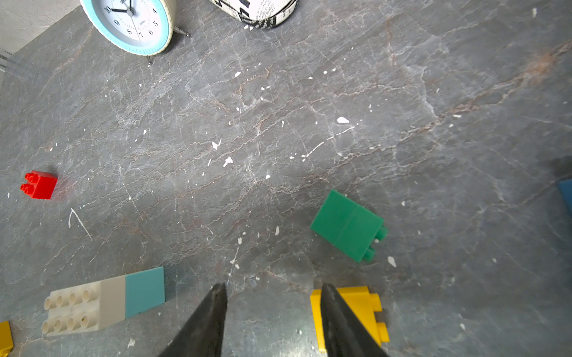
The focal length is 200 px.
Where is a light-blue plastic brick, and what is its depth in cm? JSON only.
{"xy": [144, 291], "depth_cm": 18.2}
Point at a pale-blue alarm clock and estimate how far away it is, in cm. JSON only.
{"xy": [133, 21], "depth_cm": 22.2}
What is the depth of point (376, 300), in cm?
12.6
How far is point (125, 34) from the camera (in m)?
0.231
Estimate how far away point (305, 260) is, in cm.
15.7
